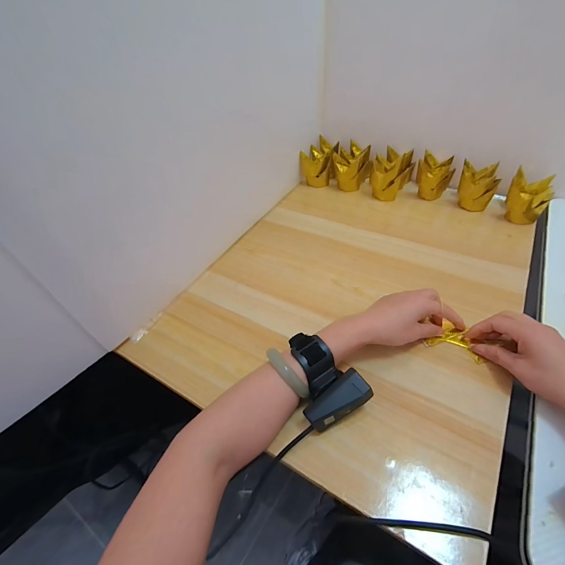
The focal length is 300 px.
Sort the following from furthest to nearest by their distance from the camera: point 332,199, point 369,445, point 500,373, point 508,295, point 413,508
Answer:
point 332,199 → point 508,295 → point 500,373 → point 369,445 → point 413,508

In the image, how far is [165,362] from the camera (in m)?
0.399

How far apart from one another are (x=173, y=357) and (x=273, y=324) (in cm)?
14.0

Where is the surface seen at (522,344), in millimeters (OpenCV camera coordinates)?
(251, 66, 295)

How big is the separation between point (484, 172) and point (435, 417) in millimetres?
473

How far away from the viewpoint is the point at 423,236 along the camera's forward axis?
21.92 inches

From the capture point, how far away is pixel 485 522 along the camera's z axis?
236 millimetres

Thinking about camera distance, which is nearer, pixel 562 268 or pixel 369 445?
pixel 369 445

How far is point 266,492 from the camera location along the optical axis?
866 mm

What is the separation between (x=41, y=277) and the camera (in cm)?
31.6

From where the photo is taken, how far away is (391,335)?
13.03 inches

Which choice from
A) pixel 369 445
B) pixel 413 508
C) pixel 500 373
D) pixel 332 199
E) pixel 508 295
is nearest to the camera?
pixel 413 508

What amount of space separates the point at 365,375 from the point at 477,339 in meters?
0.152

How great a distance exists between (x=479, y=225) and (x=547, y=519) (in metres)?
0.458

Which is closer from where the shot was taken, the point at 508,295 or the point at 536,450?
the point at 536,450

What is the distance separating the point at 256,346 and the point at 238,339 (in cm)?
2.9

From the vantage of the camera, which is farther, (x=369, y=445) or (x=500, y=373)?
(x=500, y=373)

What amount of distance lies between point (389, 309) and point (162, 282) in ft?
1.215

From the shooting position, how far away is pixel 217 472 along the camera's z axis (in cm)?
25.7

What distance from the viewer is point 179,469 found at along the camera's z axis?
0.243 metres

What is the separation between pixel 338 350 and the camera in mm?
322

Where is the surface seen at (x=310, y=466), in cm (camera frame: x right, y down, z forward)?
(2.8, 18.4, 28.7)

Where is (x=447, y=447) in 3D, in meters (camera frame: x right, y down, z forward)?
(0.165, 0.165, 0.281)
